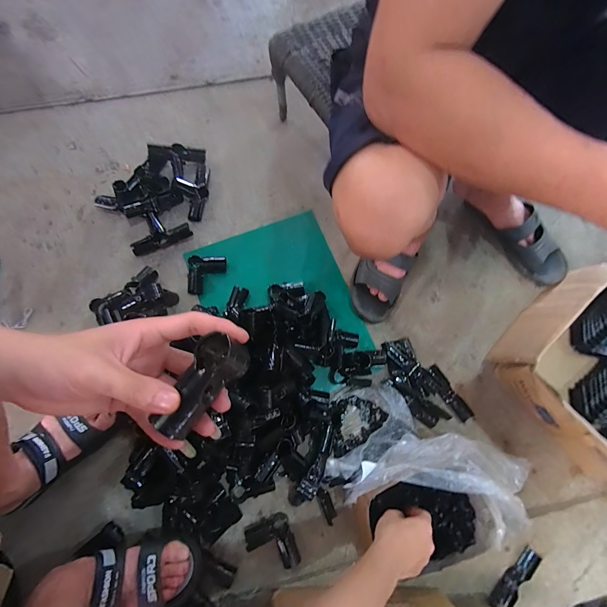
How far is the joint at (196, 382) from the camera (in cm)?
24.9
